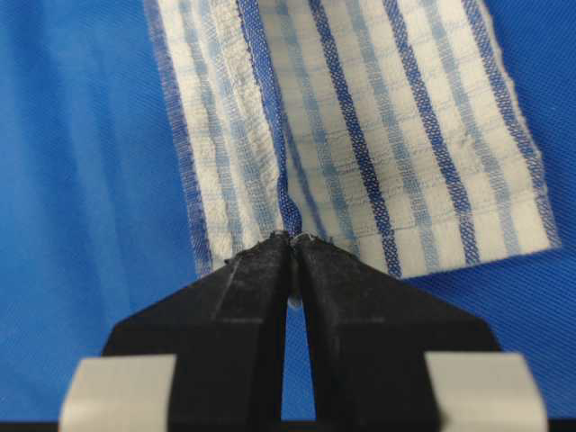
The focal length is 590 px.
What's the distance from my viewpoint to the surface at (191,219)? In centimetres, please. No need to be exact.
22 centimetres
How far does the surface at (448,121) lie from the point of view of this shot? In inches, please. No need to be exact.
8 inches
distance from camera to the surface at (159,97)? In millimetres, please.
233 millimetres
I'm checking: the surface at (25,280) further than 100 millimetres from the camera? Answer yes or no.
yes
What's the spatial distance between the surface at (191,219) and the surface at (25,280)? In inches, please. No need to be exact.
3 inches
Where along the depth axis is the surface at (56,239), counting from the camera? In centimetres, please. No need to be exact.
24 centimetres
